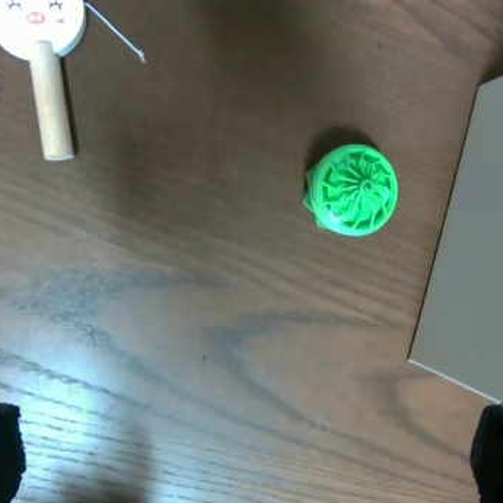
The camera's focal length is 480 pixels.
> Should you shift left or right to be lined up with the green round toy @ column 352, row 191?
Right.
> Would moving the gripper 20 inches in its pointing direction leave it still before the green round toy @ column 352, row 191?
No.
